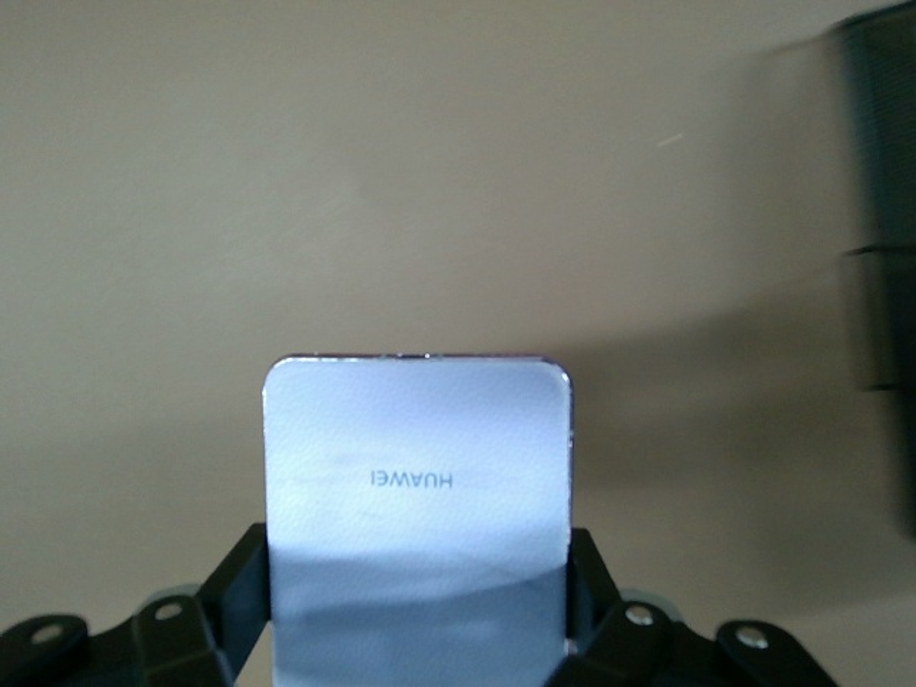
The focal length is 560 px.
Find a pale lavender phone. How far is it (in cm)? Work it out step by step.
Location: (418, 471)
Opposite edges: (266, 521), (570, 521)
Size in pixels = 570 - 266 = 304 px
Physical size ≈ 7.4 cm
Distance from the camera = focal length × physical size / size in pixels = 560 × 7.4 / 304 = 13.6 cm
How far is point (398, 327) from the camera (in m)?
0.35
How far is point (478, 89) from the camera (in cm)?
33.6
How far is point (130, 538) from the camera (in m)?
0.37
